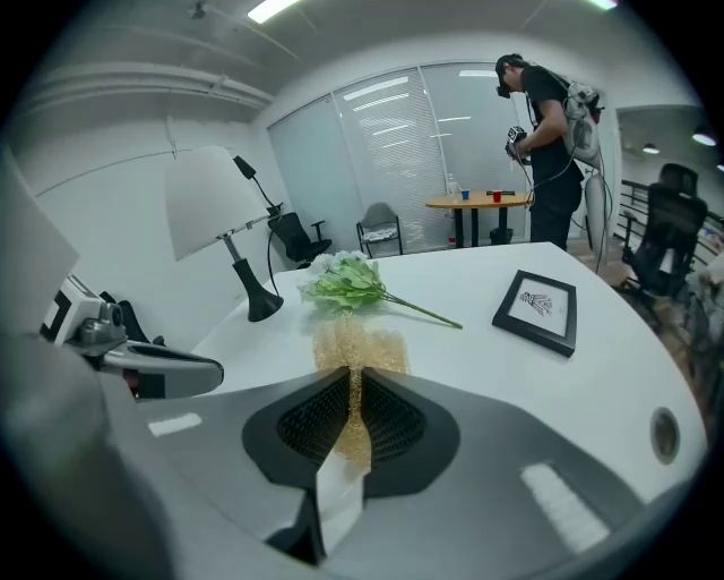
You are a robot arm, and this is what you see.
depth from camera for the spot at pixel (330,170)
Looks like 195.8 cm.
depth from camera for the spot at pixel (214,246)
Looks like 147.7 cm.
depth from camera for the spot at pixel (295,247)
Looks like 218.5 cm.
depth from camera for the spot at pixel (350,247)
Looks like 243.4 cm.
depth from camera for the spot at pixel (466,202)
Looks like 105.2 cm.
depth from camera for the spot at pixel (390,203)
Looks like 197.6 cm.
